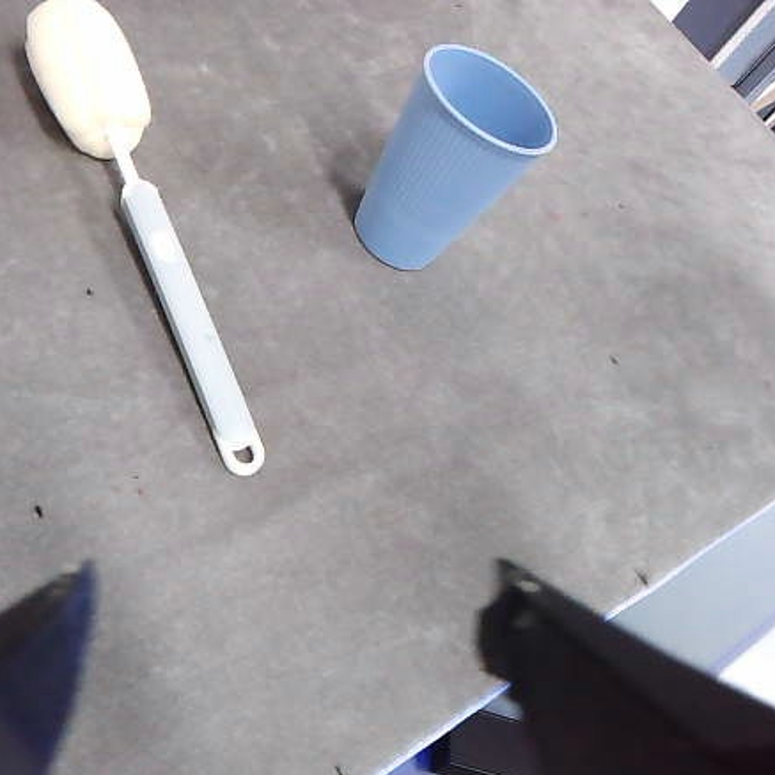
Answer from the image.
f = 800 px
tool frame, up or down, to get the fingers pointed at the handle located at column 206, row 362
down
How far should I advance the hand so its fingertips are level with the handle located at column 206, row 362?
250 millimeters
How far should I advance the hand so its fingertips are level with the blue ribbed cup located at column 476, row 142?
325 millimeters
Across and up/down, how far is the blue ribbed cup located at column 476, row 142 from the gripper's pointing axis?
right 94 millimeters and up 63 millimeters
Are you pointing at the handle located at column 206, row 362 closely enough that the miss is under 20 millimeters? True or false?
false
